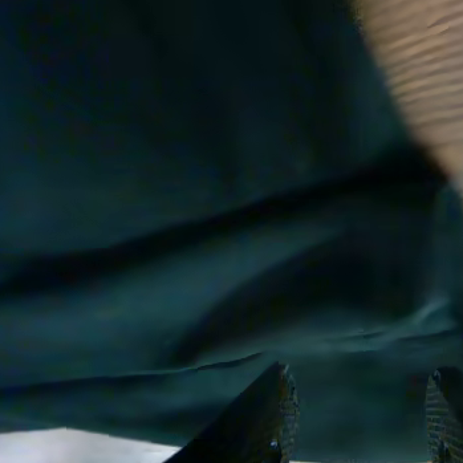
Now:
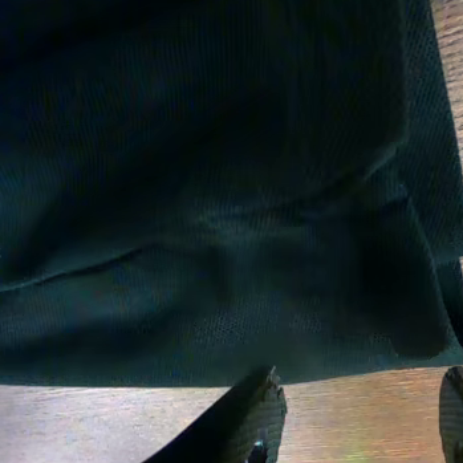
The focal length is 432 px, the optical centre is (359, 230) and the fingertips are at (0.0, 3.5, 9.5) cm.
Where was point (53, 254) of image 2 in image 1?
[205, 351]
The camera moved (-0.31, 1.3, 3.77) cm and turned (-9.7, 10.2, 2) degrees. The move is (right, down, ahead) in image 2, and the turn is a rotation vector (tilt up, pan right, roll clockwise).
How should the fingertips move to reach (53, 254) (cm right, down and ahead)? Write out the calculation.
In image 1: (205, 351)
Lens distortion: small
Without the rotation = (205, 351) rotated by (9.7, -10.2, -2) degrees = (122, 288)
Shift in x = 122 - 53 = 69 px
Pixels from centre = 122 - 359 = -237 px
Depth = (focal length × move right - pixels from centre × move ahead) / shift = (432 × (-0.31) - (-237) × 3.77) / 69 = (-133.92 - (-893.49)) / 69 = 759.57 / 69 = 11.0 cm
Right of the camera = (x - centre x) × depth / focal length = (53 - 359) × 11.0 / 432 = -7.8 cm
Down from the camera = (y - centre y) × depth / focal length = (254 - 230) × 11.0 / 432 = 0.6 cm
Offset = (right, down, depth) - fingertips = (-7.8, 0.6, 11.0) - (0.0, 3.5, 9.5) = (-7.8, -2.9, 1.5) cm
Is that point where the fingertips would close? no
